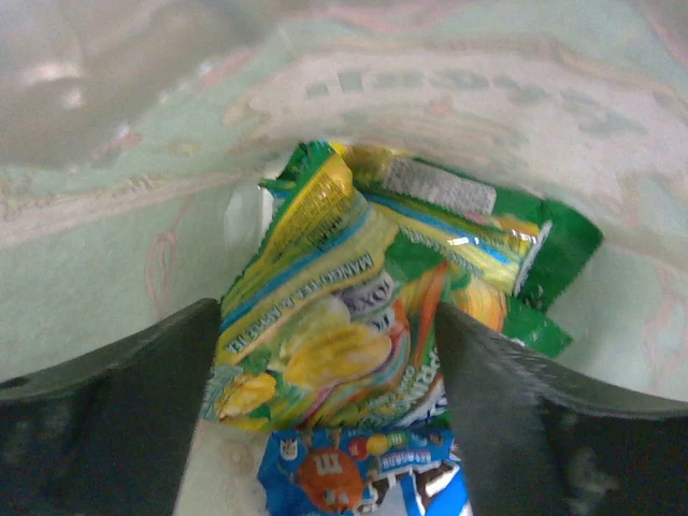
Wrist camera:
Tell me how far into the scene the green-yellow packet at (321, 290) sits, measured from the camera. (in centimetres) Leave out the unit. -> 16.7
how far is the green-yellow packet at (321, 290) off the gripper centerline, left or right? (in centimetres) -> 1.0 left
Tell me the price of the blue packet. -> I can't tell the price of the blue packet from the photo.
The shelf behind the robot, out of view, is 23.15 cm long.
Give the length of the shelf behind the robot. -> The shelf behind the robot is 23.15 cm long.
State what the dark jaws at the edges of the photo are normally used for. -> Gripping and picking up objects.
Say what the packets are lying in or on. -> The packets are lying inside a pale, light-coloured bag or liner.
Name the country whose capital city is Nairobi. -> Kenya.
